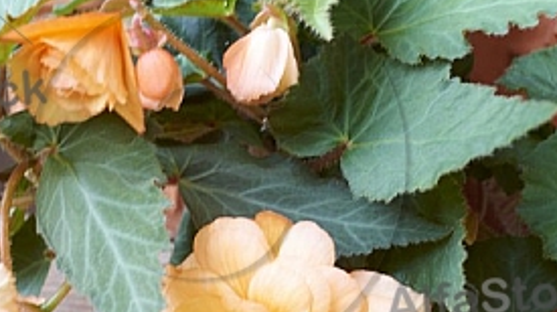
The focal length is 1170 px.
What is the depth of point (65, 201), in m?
0.485
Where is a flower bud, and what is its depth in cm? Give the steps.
Pixel: (262, 61)
Edges: (244, 100), (280, 19)
Apparent span = sqrt((280 - 244)**2 + (100 - 19)**2) = 89 px
Actual span ~ 3.7 cm
Distance = focal length * actual span / apparent span = 1170 * 3.7 / 89 = 48.6 cm
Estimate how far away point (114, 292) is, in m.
0.456
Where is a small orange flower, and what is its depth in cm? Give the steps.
Pixel: (75, 69)
Edges: (15, 53), (136, 86)
Apparent span = sqrt((136 - 15)**2 + (86 - 53)**2) = 125 px
Actual span ~ 4.9 cm
Distance = focal length * actual span / apparent span = 1170 * 4.9 / 125 = 45.9 cm
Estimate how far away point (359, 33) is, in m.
0.552
